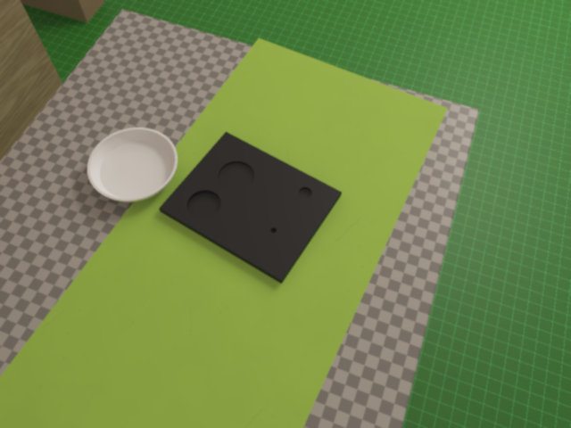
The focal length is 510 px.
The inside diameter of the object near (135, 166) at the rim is 96 mm.
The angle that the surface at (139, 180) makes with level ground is 0°.
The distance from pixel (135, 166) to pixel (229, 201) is 124 mm.
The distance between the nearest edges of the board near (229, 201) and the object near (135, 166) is 10 mm.
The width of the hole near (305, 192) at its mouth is 15 mm.
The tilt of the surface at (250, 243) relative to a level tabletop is 0°.
